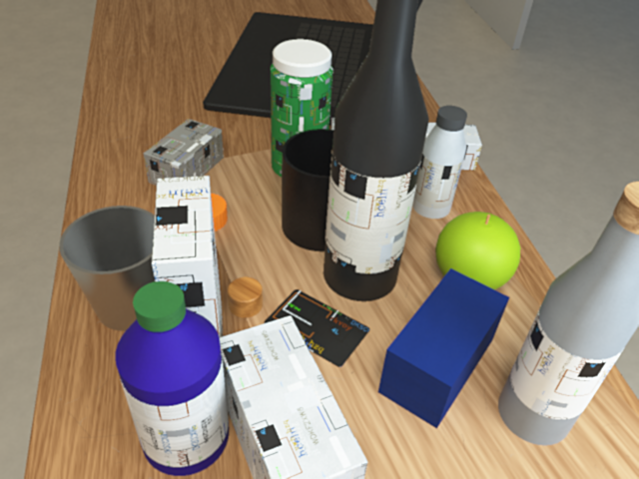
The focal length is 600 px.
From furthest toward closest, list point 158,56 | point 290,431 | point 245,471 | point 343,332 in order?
point 158,56 → point 343,332 → point 245,471 → point 290,431

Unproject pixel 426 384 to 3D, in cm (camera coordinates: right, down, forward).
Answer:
(8.3, 11.2, 46.0)

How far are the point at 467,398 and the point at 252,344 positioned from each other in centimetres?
19.6

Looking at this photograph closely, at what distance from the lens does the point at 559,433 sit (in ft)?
1.534

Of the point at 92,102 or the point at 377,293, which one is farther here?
the point at 92,102

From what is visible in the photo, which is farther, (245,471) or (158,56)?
(158,56)

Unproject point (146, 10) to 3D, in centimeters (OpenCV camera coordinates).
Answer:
(-30.9, -40.9, 106.5)

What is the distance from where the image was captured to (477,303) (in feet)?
1.660

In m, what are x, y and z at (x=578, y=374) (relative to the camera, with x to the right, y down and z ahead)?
(0.179, 0.094, 0.413)

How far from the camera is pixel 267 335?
1.478 ft

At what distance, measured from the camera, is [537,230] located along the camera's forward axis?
1829 millimetres

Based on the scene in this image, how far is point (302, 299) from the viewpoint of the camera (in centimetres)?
57.8

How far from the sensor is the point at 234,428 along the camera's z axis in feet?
1.568

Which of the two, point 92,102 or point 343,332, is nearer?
point 343,332

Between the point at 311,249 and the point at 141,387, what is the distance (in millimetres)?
289

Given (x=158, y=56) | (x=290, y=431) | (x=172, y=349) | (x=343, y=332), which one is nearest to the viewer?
(x=172, y=349)

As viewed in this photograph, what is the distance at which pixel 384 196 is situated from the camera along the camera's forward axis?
49.2 cm

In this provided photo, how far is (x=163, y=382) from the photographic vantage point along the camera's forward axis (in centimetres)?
37.0

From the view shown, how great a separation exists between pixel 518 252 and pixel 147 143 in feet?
1.557

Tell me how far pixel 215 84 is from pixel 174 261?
524 mm

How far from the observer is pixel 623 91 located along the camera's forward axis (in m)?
2.516

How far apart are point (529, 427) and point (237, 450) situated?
0.230 meters

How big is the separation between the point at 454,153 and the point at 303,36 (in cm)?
47.3
